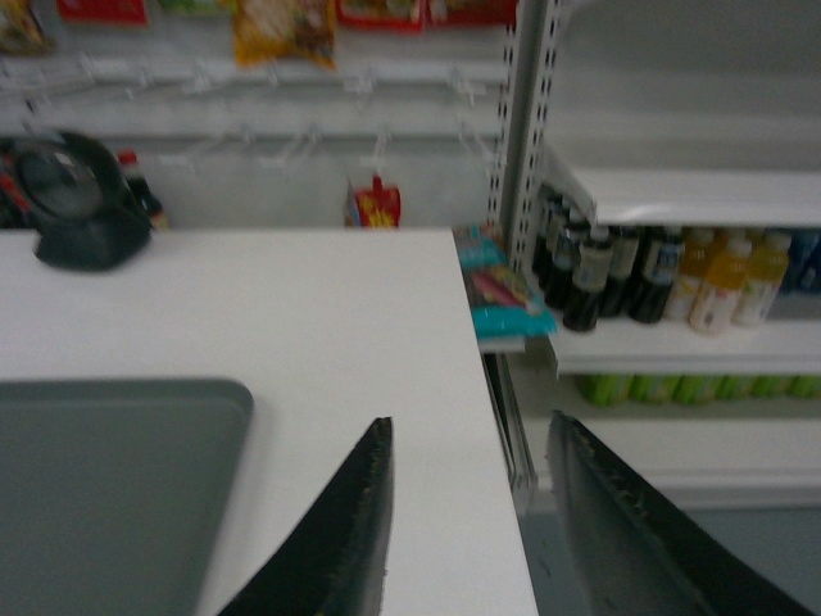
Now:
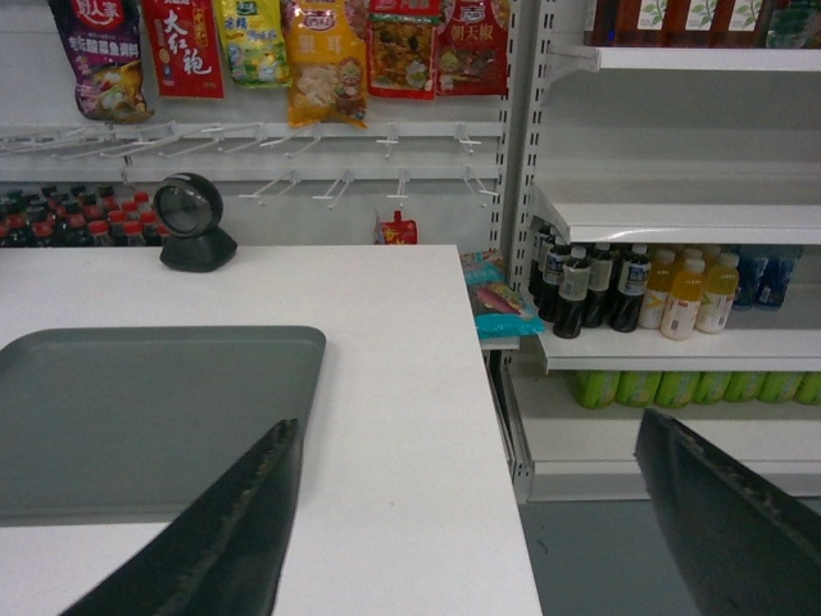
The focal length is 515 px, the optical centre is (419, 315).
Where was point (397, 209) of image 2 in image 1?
[375, 175]
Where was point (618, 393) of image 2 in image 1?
[633, 390]
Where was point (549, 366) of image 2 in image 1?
[559, 370]
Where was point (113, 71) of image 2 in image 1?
out of view
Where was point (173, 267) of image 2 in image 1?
[53, 265]
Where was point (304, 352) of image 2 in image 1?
[222, 420]
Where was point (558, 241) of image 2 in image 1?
[574, 216]
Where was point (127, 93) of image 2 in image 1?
[13, 16]
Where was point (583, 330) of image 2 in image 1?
[598, 322]
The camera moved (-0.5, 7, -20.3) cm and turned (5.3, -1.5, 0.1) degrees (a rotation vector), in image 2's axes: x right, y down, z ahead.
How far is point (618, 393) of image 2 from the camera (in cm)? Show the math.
In image 1: (633, 390)
Lens distortion: small
Corrected for the turn = (633, 390) rotated by (-5.3, 1.5, -0.1) degrees = (653, 440)
Disparity in y = 440 - 393 = 47 px
Pixels from centre = 440 - 315 = 125 px
Depth = (focal length * move down - pixels from centre * move ahead) / disparity = (515 * 7 - 125 * (-20.3)) / 47 = (3605 - (-2537.5)) / 47 = 6142.5 / 47 = 130.7 cm
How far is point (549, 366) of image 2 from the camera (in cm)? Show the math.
In image 1: (559, 370)
Lens distortion: small
Corrected for the turn = (559, 370) rotated by (-5.3, 1.5, -0.1) degrees = (576, 419)
Disparity in y = 419 - 366 = 53 px
Pixels from centre = 419 - 315 = 104 px
Depth = (focal length * move down - pixels from centre * move ahead) / disparity = (515 * 7 - 104 * (-20.3)) / 53 = (3605 - (-2111.2)) / 53 = 5716.2 / 53 = 107.9 cm
